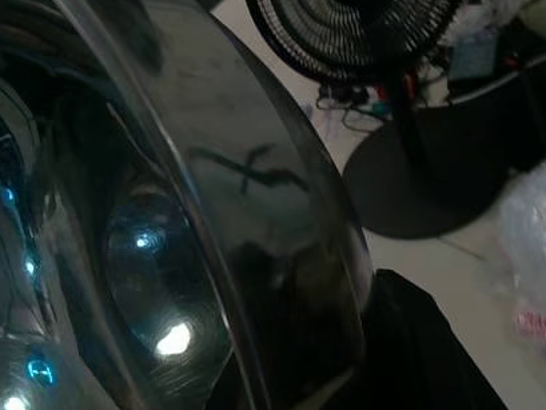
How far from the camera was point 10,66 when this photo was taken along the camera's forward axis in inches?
5.34

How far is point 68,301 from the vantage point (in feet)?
0.528

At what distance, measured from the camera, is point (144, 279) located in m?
0.144

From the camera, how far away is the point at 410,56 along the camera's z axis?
2.452 feet

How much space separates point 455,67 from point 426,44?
0.458 meters

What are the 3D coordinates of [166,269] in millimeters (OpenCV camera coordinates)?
(-27, 16, 138)

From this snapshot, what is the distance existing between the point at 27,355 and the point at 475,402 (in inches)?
5.82

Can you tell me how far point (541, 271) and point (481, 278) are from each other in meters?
0.237

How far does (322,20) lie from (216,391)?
76.8cm

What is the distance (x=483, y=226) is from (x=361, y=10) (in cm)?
40.5

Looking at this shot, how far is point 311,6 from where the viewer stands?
0.772m

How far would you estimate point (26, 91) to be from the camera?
140 mm

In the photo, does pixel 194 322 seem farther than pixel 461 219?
No

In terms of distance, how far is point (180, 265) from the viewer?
0.135 m

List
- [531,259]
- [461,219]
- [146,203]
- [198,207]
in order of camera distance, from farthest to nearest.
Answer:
1. [461,219]
2. [531,259]
3. [146,203]
4. [198,207]

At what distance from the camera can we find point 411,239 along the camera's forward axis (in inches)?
37.03

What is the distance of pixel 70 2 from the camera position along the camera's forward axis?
0.202 ft

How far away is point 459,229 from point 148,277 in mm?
844

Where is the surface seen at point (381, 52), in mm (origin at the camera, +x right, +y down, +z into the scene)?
(154, -215, 774)

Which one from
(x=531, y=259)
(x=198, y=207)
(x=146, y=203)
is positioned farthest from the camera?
(x=531, y=259)

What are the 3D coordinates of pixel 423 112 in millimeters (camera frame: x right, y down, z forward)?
(307, -186, 1104)

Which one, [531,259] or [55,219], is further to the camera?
[531,259]

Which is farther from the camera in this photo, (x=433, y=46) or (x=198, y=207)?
(x=433, y=46)
